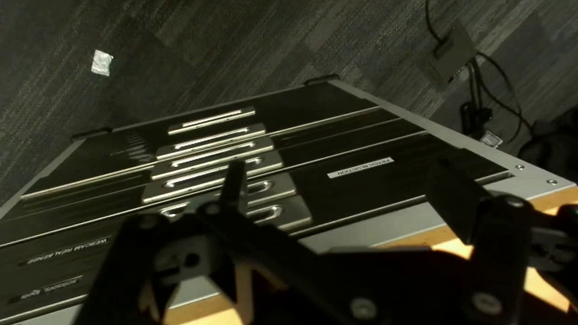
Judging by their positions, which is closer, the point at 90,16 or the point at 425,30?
the point at 90,16

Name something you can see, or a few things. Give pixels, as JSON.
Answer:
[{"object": "drawer", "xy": [384, 194]}]

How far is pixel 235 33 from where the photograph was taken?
114.1 cm

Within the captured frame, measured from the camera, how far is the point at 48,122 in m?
1.108

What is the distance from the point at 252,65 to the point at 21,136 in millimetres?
808

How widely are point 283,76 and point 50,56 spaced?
754 millimetres

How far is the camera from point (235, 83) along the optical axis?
120.3cm

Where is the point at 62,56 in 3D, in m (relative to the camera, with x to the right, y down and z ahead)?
(-0.719, -0.341, 1.047)

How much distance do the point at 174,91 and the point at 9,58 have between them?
0.486 meters

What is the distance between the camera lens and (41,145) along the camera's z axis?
1.127m

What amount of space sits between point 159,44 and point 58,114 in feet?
1.348

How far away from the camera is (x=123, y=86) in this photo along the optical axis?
1.117 m

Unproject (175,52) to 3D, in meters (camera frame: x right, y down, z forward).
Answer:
(-0.388, -0.377, 1.115)

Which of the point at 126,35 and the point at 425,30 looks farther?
the point at 425,30

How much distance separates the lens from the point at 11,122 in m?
1.087

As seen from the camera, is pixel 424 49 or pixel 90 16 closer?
pixel 90 16

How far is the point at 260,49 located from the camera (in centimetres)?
118.3

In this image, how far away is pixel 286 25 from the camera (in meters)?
1.179
